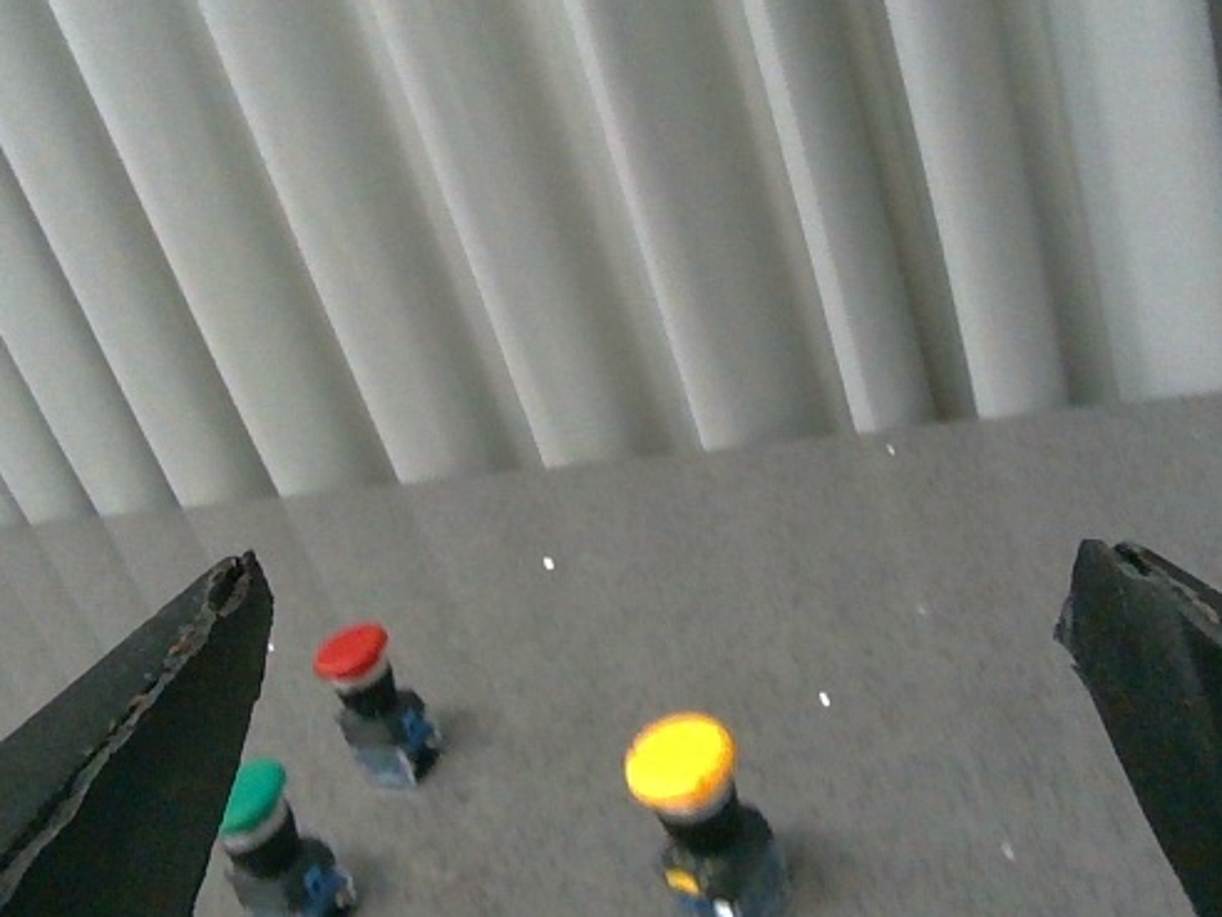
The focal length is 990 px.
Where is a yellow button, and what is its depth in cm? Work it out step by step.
Pixel: (681, 756)
Endpoints: (627, 764), (733, 764)
Span in the image = 733 − 627 = 106 px
Actual span ≈ 3.6 cm
Depth = focal length × actual span ÷ span in the image = 990 × 3.6 ÷ 106 = 33.6 cm
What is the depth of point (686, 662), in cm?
49.3
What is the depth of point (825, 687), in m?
0.44
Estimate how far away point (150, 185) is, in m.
0.80
